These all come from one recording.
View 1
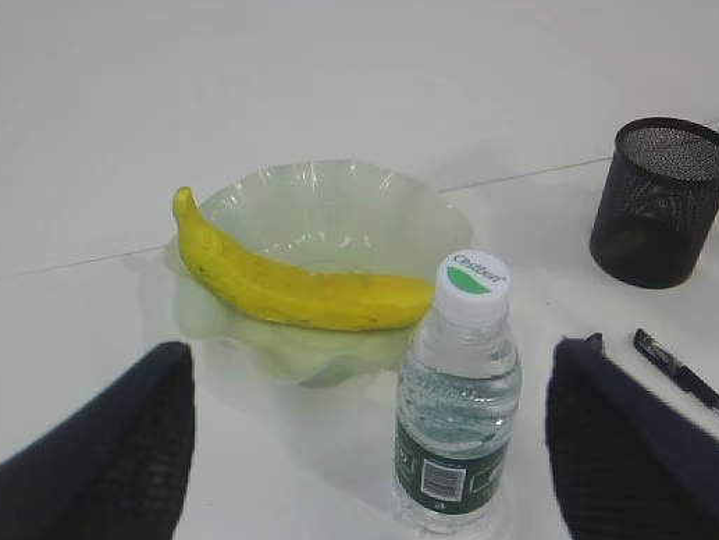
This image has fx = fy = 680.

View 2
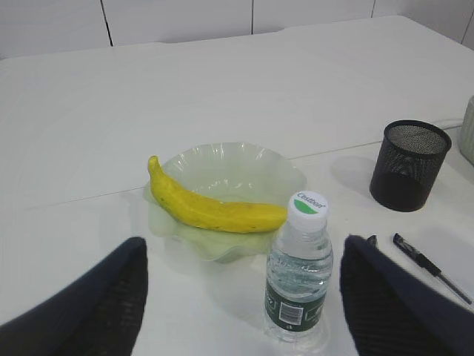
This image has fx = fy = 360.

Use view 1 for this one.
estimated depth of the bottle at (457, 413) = 31.8 cm
